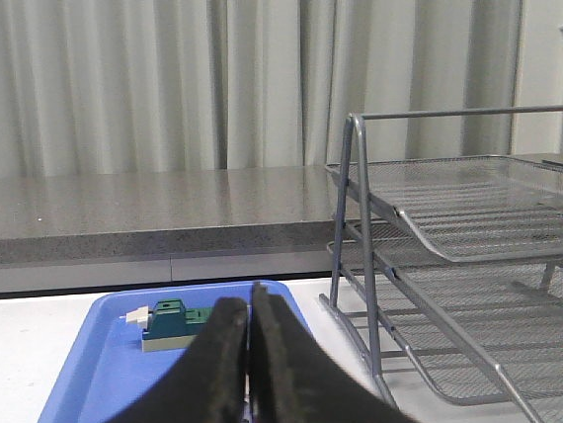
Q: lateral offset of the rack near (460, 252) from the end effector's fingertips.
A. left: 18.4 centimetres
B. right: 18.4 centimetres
B
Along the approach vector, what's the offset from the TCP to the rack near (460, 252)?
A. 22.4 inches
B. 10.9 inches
B
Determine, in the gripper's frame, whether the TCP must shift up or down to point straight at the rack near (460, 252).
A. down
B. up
A
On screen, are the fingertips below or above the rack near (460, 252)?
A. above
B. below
B
